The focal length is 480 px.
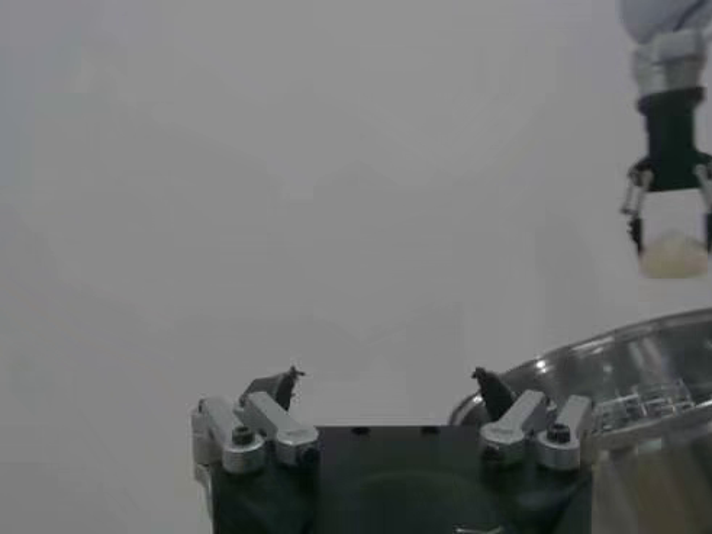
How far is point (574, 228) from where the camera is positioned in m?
0.799

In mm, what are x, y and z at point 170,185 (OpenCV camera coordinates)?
(-270, -119, 695)

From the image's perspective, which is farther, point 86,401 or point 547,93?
point 547,93

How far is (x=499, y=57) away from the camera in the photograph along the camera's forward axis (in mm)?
796

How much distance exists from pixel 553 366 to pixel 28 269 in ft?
2.286

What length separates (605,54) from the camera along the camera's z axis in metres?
0.839

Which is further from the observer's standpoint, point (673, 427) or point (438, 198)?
point (438, 198)

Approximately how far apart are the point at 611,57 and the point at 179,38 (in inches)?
28.82

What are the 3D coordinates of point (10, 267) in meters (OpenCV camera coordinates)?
(-0.479, 0.001, 0.662)

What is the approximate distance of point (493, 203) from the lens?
0.774 meters

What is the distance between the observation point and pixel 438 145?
2.507ft

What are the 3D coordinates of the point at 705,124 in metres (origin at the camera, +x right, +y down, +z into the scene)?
(0.671, -0.274, 0.899)

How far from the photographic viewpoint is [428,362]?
0.726 metres

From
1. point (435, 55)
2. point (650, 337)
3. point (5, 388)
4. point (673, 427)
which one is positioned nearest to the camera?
point (673, 427)

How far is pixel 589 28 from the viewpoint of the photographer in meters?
0.834

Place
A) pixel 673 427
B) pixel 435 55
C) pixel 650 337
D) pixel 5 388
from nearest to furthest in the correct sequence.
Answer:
pixel 673 427 → pixel 650 337 → pixel 5 388 → pixel 435 55

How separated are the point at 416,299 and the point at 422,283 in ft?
0.087

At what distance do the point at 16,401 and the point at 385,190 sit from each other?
60.4 cm

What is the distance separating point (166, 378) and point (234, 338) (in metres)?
0.109

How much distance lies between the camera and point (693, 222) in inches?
33.60

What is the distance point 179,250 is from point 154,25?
33.2cm

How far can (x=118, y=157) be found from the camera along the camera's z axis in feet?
2.251

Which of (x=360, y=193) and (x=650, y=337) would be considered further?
(x=360, y=193)
